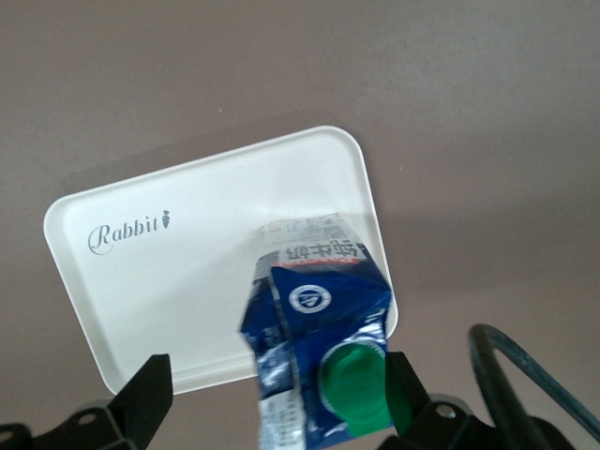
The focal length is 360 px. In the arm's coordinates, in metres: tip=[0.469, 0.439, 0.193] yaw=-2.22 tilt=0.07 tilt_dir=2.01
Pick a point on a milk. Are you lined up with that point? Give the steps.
Milk: at (313, 346)
Where the gripper would land: (278, 358)
Error right in the image ~ 0.016 m
Error up in the image ~ 0.008 m
Image right, in the arm's axes = (cos(yaw), sin(yaw)) = (cos(-2.22), sin(-2.22)) = (-0.605, -0.797)
Image up, in the arm's axes = (-sin(yaw), cos(yaw)) = (0.797, -0.605)
Move = error right * image right + error up * image up = 0.016 * (-0.605, -0.797) + 0.008 * (0.797, -0.605) = (-0.003, -0.018) m
Goal = tip + move = (0.469, 0.439) + (-0.003, -0.018) = (0.466, 0.421) m
Distance to move = sqrt((-0.003)**2 + (-0.018)**2) = 0.018 m
Lined up (within 0.02 m)? 0.018 < 0.02, so yes
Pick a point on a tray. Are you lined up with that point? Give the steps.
Tray: at (197, 272)
Where the gripper would land: (278, 358)
Error right in the image ~ -0.096 m
Error up in the image ~ -0.018 m (as if seen from straight overhead; perspective puts the point's pixel above the landing spot)
Image right, in the arm's axes = (cos(yaw), sin(yaw)) = (cos(-2.22), sin(-2.22)) = (-0.605, -0.797)
Image up, in the arm's axes = (-sin(yaw), cos(yaw)) = (0.797, -0.605)
Move = error right * image right + error up * image up = -0.096 * (-0.605, -0.797) + (-0.018) * (0.797, -0.605) = (0.044, 0.087) m
Goal = tip + move = (0.469, 0.439) + (0.044, 0.087) = (0.513, 0.526) m
Distance to move = sqrt(0.044**2 + 0.087**2) = 0.097 m
Lined up (within 0.02 m)? 0.097 >= 0.02, so no
